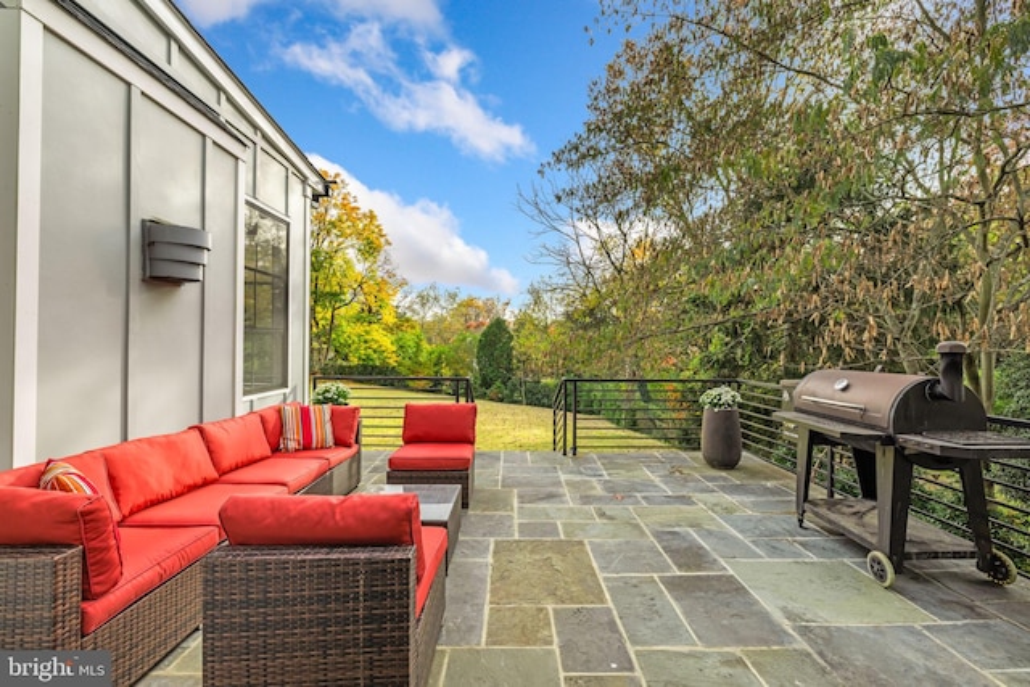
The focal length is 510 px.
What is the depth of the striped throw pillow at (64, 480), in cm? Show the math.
Opposite edges: (38, 484), (97, 492)
True size ≈ 24.3 cm
Size in the image = √((97 − 38)² + (492 − 484)²) = 60 px
Distance from the camera = focal length × true size / size in the image = 510 × 24.3 / 60 = 206.6 cm
